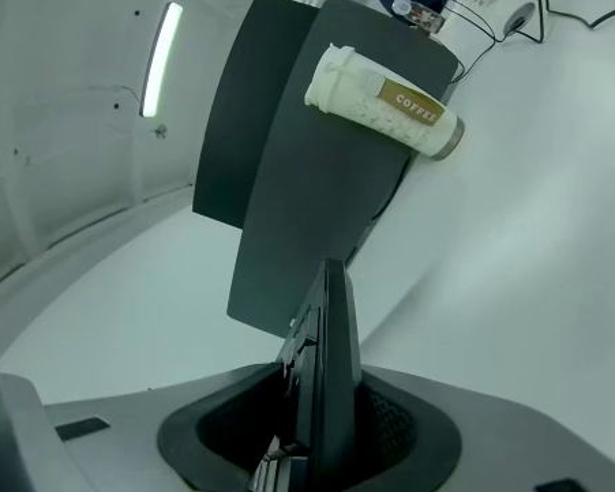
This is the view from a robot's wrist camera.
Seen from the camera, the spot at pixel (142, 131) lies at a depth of 2173 mm.
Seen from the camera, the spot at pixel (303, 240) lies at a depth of 439 mm.
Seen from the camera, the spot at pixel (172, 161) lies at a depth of 3010 mm.
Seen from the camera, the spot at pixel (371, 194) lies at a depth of 369 mm.
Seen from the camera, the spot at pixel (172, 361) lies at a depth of 1135 mm.
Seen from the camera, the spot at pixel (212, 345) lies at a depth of 1342 mm.
